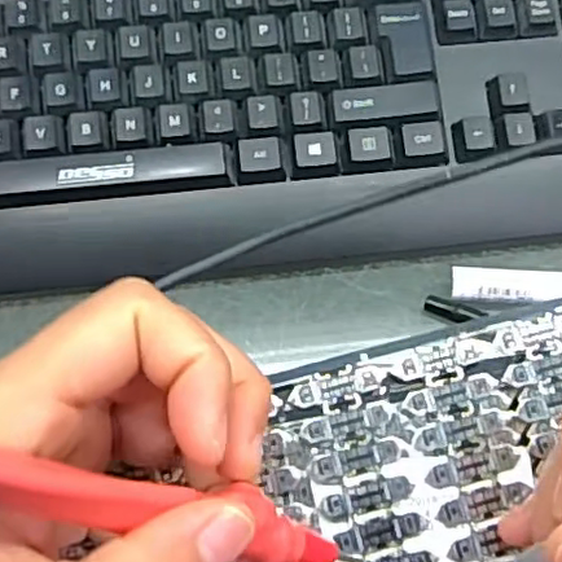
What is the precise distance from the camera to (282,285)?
34.3 cm

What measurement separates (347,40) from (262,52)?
1.53 inches

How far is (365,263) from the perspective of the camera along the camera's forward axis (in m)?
0.343

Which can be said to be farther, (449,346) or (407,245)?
(407,245)

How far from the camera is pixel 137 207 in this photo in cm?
35.6

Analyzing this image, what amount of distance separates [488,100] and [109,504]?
25.7 cm

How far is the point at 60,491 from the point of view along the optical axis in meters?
0.149

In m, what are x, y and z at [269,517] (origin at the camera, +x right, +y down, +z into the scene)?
(-0.002, 0.056, 0.178)

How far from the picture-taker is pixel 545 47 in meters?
0.344

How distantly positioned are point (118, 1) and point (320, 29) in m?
0.091

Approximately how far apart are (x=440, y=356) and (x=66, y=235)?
20.4 centimetres

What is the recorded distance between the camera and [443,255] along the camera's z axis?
345mm

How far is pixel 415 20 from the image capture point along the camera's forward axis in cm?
34.4

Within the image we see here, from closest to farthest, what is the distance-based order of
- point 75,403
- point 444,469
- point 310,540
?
point 75,403 < point 310,540 < point 444,469

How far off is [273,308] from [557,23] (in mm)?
185

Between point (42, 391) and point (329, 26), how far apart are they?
24.1cm

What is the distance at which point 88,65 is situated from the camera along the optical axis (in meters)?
0.339

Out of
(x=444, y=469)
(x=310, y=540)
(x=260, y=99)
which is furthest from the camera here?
(x=260, y=99)

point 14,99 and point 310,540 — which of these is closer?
point 310,540

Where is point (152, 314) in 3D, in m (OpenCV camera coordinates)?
(-0.028, 0.007, 0.165)

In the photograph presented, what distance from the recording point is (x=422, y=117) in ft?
1.096

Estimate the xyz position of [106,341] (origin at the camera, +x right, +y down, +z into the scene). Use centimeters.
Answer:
(-3.7, 1.3, 16.2)

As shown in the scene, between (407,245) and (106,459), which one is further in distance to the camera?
(407,245)
